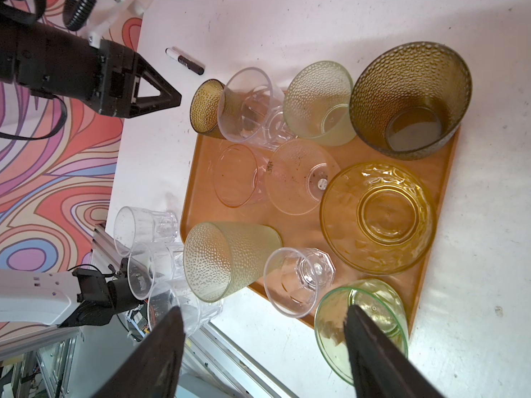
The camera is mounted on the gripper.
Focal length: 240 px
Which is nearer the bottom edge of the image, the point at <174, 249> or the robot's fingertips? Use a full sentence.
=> The robot's fingertips are nearer the bottom of the image than the point at <174, 249>.
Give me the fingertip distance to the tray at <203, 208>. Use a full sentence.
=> The tray at <203, 208> is located 35.9 cm from the end effector's fingertips.
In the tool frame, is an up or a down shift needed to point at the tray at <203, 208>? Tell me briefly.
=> It's down in the gripper's frame.
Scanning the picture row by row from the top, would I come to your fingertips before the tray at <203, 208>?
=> No.
